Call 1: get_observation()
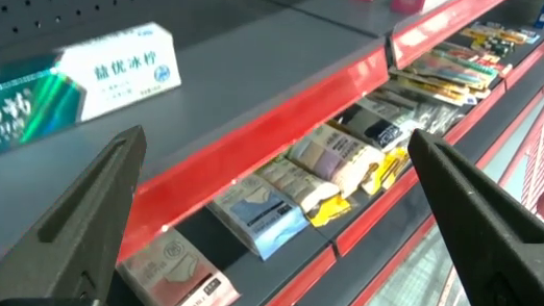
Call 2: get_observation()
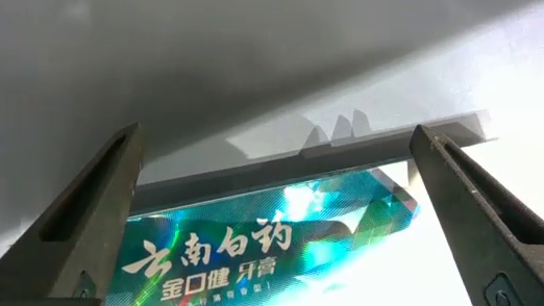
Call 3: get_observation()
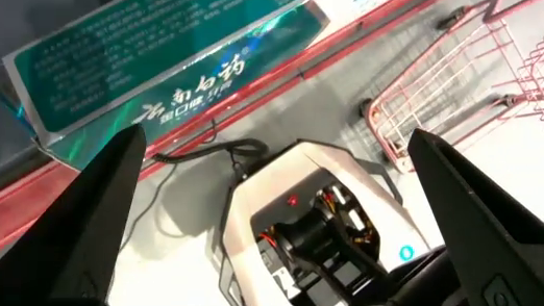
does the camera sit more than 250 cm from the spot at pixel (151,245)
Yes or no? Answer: no
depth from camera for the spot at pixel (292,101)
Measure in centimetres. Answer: Roughly 119 cm from the viewpoint.
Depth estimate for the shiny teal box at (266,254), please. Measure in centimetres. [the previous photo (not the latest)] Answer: Somewhere near 14 cm.
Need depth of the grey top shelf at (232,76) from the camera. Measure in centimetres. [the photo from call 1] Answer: About 34 cm from the camera.
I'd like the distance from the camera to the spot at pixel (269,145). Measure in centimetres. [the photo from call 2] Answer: 17 cm, roughly.
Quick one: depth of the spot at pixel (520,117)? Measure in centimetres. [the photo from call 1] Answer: Depth: 163 cm.
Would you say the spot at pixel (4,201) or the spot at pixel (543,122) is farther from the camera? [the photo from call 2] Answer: The spot at pixel (543,122) is further away.
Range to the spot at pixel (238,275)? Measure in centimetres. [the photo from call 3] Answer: About 93 cm from the camera.
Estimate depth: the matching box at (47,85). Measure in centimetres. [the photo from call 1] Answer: About 26 cm from the camera.
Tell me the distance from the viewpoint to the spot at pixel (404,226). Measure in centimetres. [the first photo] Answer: 120 cm, roughly.
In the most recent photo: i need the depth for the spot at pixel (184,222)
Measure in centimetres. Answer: 112 cm or so.
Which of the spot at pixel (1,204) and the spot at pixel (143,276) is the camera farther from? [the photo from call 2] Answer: Farther: the spot at pixel (1,204)
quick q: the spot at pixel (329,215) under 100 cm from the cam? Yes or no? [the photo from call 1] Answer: yes
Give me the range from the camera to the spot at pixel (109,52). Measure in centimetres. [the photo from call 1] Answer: Depth: 27 cm.
